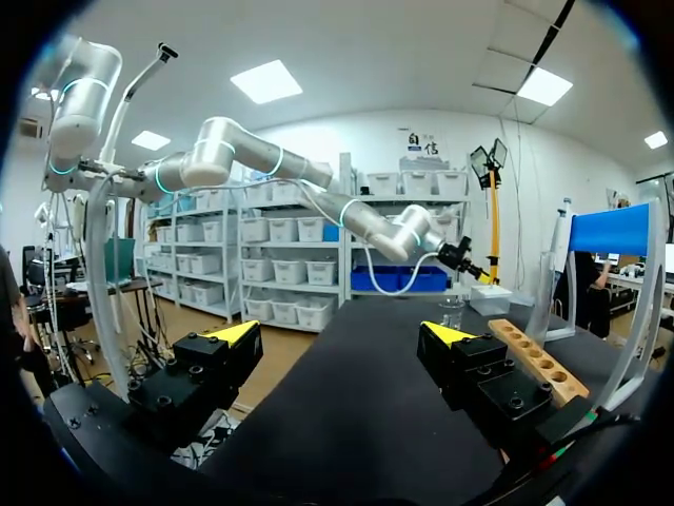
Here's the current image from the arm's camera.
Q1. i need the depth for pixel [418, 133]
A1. 2299 mm

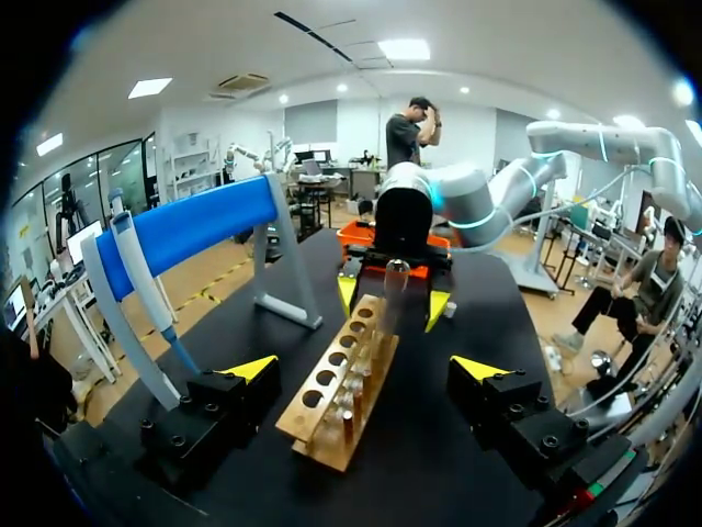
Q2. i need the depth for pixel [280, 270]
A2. 599 mm

